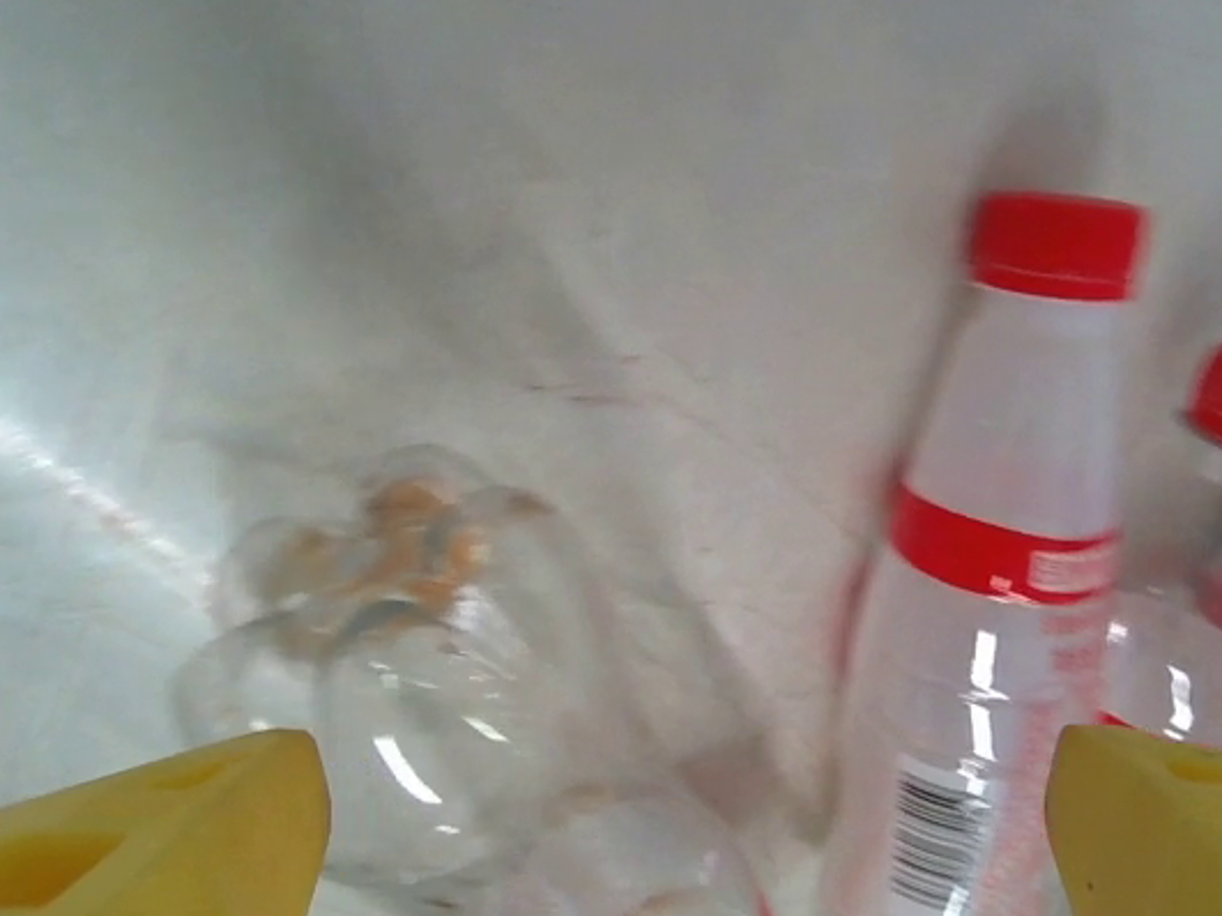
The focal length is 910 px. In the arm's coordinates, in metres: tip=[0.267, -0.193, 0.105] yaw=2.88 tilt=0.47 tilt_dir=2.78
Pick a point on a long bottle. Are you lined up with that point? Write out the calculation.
Long bottle: at (403, 650)
Spot straight below the gripper: (464, 431)
Error right in the image ≈ -0.018 m
Error up in the image ≈ -0.032 m
Image right, in the arm's axes = (cos(yaw), sin(yaw)) = (cos(2.88), sin(2.88)) = (-0.966, 0.259)
Image up, in the arm's axes = (-sin(yaw), cos(yaw)) = (-0.259, -0.966)
Move = error right · image right + error up · image up = -0.018 · (-0.966, 0.259) + (-0.032) · (-0.259, -0.966) = (0.026, 0.026) m
Goal = tip + move = (0.267, -0.193) + (0.026, 0.026) = (0.293, -0.167) m
Distance to move = √(0.026² + 0.026²) = 0.037 m
Lined up (within 0.02 m)? 0.037 ≥ 0.02, so no
